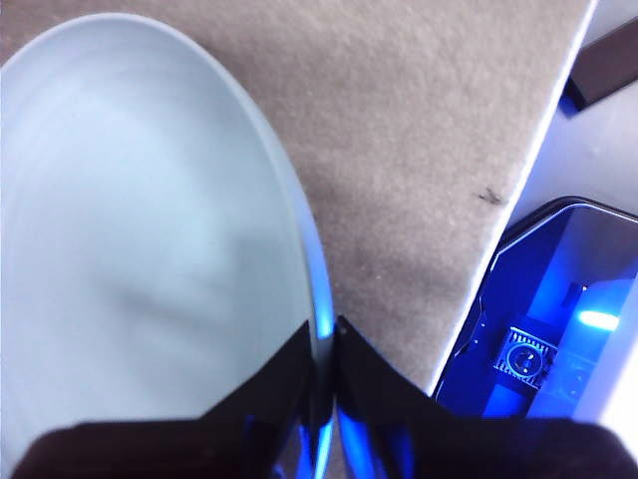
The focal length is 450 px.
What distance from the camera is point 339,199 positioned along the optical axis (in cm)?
17.5

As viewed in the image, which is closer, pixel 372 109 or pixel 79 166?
pixel 372 109

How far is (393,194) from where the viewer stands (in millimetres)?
170

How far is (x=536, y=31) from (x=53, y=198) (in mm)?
205

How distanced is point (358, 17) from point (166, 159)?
0.305 ft

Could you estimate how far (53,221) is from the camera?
20.1 cm

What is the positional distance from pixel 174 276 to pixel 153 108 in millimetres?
67

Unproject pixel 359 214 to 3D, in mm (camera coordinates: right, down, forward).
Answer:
(13, -10, 173)

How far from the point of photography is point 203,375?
17.4 centimetres

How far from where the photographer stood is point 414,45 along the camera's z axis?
6.69 inches

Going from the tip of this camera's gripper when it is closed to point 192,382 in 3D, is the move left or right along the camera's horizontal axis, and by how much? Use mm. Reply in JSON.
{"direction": "left", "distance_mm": 52}

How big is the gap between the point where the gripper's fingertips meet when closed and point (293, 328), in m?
0.021

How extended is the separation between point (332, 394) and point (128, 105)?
0.140 m

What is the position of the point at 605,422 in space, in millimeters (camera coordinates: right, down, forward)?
(139, 91, 226)

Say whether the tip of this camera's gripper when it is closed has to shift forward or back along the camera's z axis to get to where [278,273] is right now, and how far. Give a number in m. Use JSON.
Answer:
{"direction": "forward", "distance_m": 0.025}

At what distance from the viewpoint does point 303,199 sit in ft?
0.488

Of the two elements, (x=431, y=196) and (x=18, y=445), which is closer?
(x=431, y=196)

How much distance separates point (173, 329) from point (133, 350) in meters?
0.023

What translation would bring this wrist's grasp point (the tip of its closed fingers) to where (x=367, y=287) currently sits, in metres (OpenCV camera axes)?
(0.015, -0.009, 0.038)

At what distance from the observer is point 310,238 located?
139 millimetres

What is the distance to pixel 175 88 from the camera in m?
0.171

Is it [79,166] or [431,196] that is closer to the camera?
[431,196]

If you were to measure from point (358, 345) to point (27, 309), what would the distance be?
0.560 feet

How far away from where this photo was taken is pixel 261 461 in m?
0.064

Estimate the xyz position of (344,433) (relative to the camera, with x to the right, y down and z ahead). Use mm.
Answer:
(4, 44, 104)
